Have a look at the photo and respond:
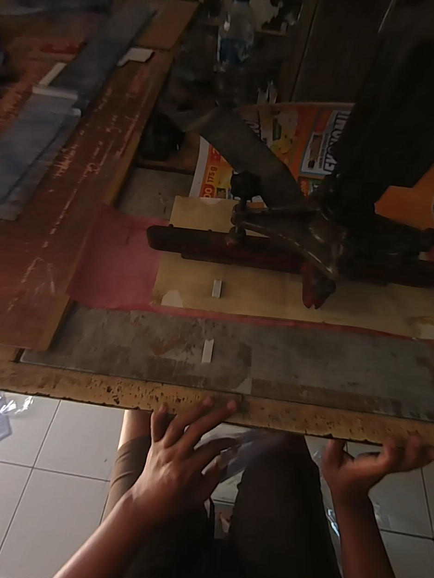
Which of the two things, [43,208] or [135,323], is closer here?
[135,323]

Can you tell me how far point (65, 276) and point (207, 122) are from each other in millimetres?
314

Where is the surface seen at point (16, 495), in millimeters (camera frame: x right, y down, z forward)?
(-738, 762, 1006)

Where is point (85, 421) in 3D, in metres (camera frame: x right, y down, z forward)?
(-0.587, 0.589, 1.218)

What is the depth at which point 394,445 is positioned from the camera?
1.083 feet

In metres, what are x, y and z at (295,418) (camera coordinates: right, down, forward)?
(0.101, 0.165, 0.348)

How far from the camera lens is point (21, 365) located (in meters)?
0.359

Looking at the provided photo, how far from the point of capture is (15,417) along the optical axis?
3.710ft

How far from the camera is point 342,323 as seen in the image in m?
0.403

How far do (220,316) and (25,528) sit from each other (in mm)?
1251

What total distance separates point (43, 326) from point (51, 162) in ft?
1.114

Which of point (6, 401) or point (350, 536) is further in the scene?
point (6, 401)

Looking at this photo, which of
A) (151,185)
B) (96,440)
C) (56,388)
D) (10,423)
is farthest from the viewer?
(96,440)

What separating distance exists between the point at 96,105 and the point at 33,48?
0.324 metres

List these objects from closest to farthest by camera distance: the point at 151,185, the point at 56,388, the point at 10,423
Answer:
the point at 56,388
the point at 151,185
the point at 10,423

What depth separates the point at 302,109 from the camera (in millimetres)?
458

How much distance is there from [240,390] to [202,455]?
8.9cm

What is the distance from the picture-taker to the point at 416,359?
0.392 m

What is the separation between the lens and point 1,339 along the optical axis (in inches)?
14.41

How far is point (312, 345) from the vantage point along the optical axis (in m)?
0.388

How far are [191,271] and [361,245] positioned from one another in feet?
0.812

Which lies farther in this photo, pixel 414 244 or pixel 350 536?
pixel 350 536

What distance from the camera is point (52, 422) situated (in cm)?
112.6
